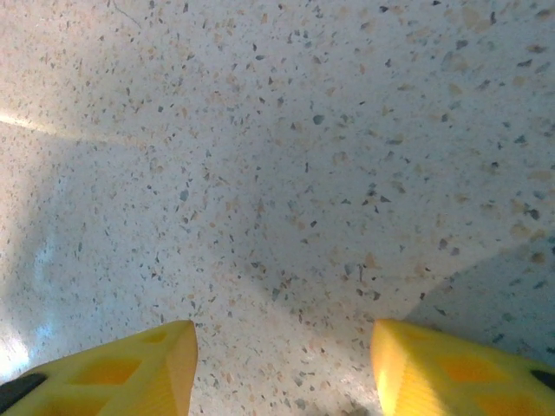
how far away is point (323,93) from the camera in this shot
I need it in cm.
Answer: 10.1
What is the depth value of point (469,47) (cm)?
Answer: 8.0
From the camera's point of view, which is nearer: point (197,172) or point (432,196)?
Answer: point (432,196)
Which is farther from the spot the photo was taken from, point (368,349) or point (247,186)?
Answer: point (247,186)
20 centimeters — is point (318,288) closer than that to the camera? Return a boolean.
Answer: True
